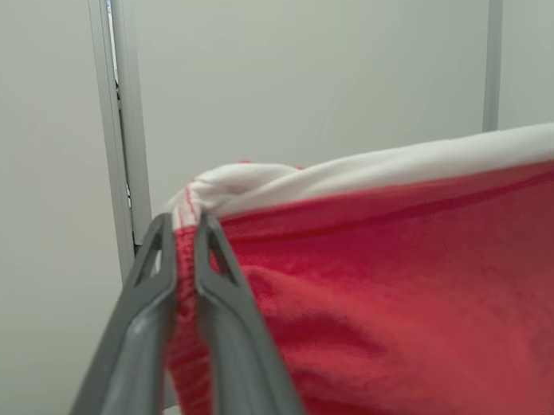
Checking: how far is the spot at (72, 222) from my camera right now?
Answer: Approximately 62.8 cm.
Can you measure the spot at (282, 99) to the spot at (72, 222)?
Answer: Approximately 48.7 cm.
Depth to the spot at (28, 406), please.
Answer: Approximately 63.5 cm.
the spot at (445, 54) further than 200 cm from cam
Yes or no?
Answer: No.
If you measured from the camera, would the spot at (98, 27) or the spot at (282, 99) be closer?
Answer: The spot at (98, 27).
